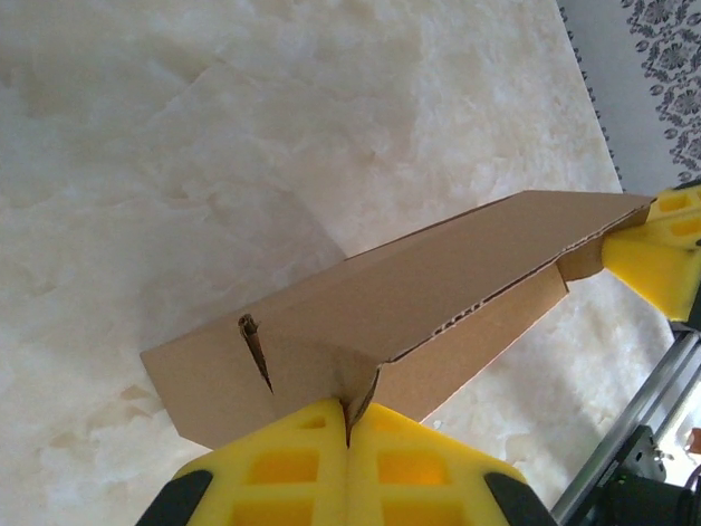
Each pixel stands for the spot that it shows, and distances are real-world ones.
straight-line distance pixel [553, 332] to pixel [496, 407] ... 11.3 cm.
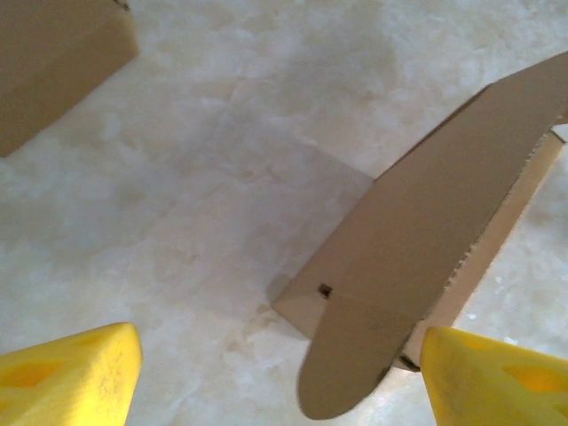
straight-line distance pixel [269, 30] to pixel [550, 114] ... 29.3 cm.
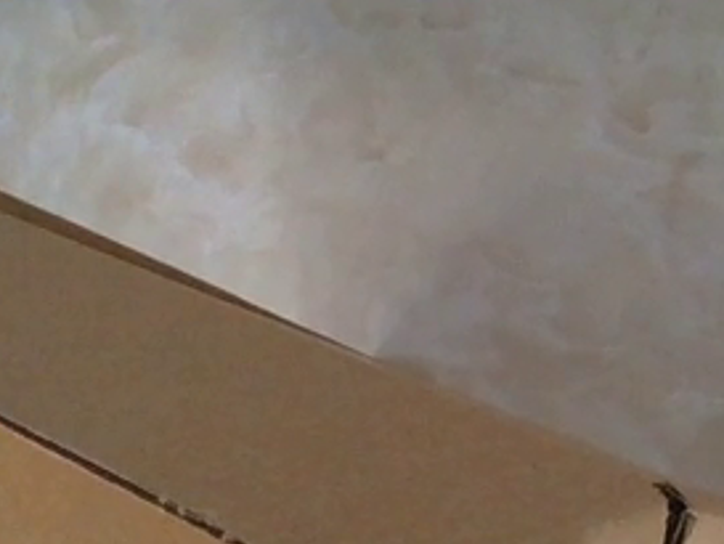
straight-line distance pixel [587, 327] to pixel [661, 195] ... 4.0 cm.
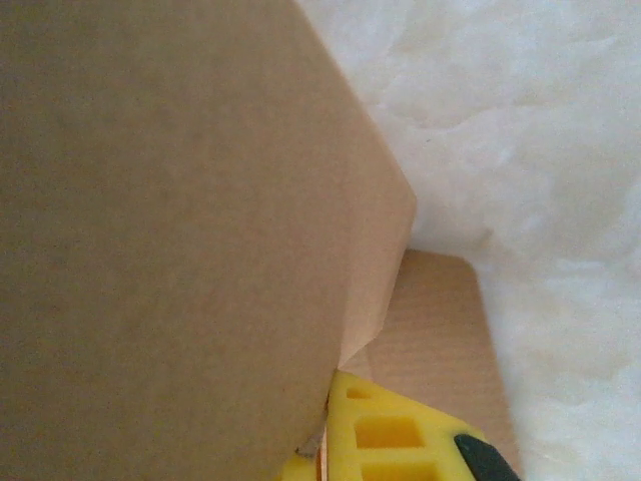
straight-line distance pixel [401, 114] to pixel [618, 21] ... 7.8 cm.
